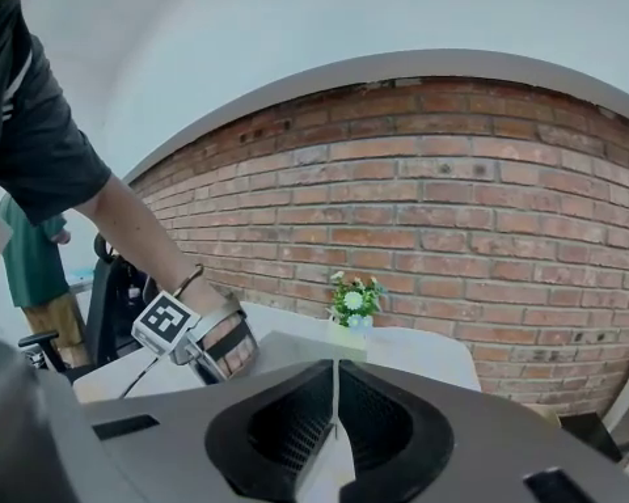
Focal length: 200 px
How far does the camera sit from the small potted plant at (x=355, y=299)? Measure in inches. No need to be exact. Return JSON.
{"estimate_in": 15}
What's farther from the viewpoint: pixel (x=350, y=232) or pixel (x=258, y=233)? Return JSON.
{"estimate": "pixel (x=258, y=233)"}
I wonder if pixel (x=182, y=199) is further away from the camera than pixel (x=438, y=204). Return JSON.
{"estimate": true}
camera distance: pixel (x=340, y=301) less than pixel (x=270, y=199)? Return JSON.
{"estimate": true}
